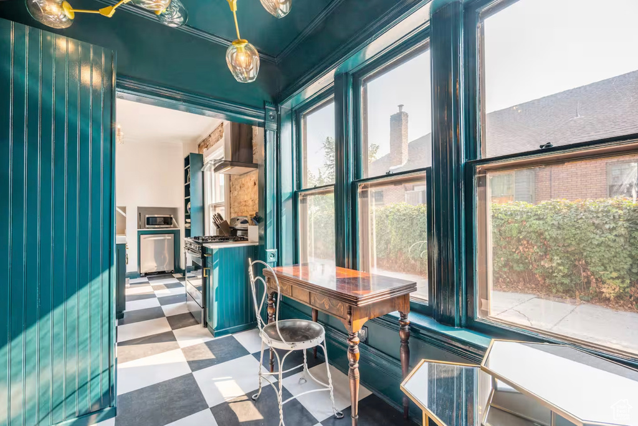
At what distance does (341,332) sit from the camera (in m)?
2.36

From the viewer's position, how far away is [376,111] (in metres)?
2.28

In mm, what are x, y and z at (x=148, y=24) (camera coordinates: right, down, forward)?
(-1362, -1504, 2297)

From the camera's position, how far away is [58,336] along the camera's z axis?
5.50ft

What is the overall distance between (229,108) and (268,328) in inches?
79.6

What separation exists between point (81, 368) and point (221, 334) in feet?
4.64

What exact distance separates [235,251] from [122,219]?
14.7ft

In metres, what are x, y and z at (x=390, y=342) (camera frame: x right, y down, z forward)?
(0.48, 0.88, 1.95)

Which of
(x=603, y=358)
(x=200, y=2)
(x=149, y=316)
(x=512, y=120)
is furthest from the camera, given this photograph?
(x=149, y=316)

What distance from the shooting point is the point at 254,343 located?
9.45ft

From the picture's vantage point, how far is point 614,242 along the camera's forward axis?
117 centimetres

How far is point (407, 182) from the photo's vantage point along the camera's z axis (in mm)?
2008

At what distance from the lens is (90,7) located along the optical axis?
6.79 ft

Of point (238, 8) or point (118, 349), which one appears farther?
point (118, 349)

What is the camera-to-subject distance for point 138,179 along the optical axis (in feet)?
20.1

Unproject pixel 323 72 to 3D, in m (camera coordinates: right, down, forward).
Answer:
(0.04, -1.17, 2.40)

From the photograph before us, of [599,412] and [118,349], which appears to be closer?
[599,412]

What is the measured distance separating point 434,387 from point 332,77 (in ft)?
7.76

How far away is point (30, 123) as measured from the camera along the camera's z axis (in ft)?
5.35

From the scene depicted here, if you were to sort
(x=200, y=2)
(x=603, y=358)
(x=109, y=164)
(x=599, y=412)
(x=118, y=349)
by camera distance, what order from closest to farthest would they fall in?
(x=599, y=412), (x=603, y=358), (x=109, y=164), (x=200, y=2), (x=118, y=349)

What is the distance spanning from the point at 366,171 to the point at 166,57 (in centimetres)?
192

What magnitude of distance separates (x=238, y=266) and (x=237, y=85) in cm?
188

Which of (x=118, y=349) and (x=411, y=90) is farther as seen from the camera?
(x=118, y=349)
